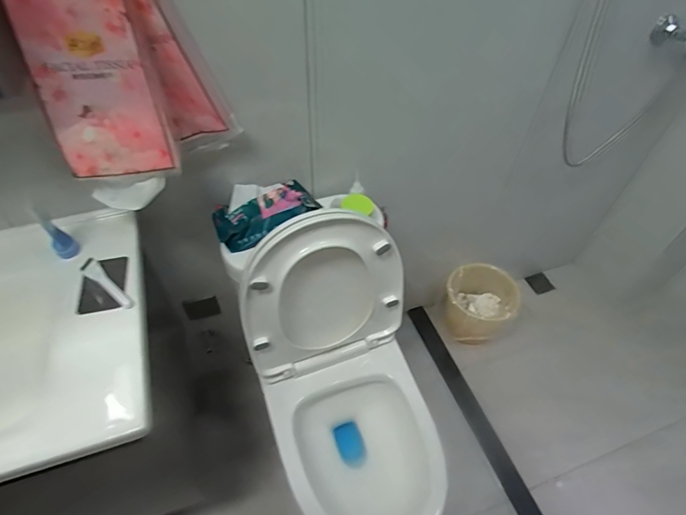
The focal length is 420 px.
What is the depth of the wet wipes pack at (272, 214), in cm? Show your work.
Edges: (217, 236), (313, 197)
Physical size ~ 22.7 cm
Size in the image = sqrt((313 - 217)**2 + (236 - 197)**2) = 104 px
Distance = focal length * physical size / size in the image = 420 * 22.7 / 104 = 91.7 cm
